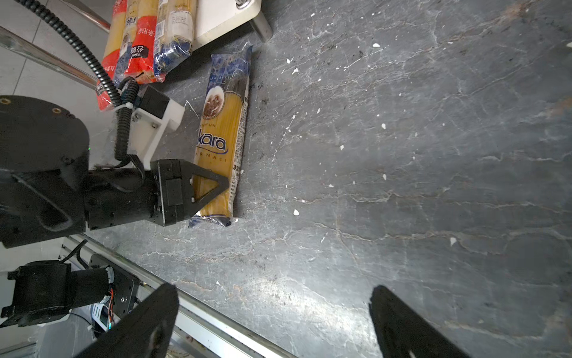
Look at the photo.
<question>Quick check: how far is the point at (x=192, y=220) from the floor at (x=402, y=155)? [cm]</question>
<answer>The distance is about 27.9 cm.</answer>
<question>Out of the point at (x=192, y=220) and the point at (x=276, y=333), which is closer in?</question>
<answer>That would be the point at (x=276, y=333).</answer>
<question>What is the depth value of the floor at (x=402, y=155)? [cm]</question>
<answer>I'd estimate 21.8 cm.</answer>
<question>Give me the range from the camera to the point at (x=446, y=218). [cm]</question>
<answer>The camera is 19.1 cm from the point at (x=446, y=218).</answer>
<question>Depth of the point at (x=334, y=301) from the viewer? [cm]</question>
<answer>It's roughly 22.3 cm from the lens.</answer>
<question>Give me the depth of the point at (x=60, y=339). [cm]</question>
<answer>48.0 cm, roughly.</answer>
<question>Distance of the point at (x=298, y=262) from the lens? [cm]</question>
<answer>25.0 cm from the camera.</answer>
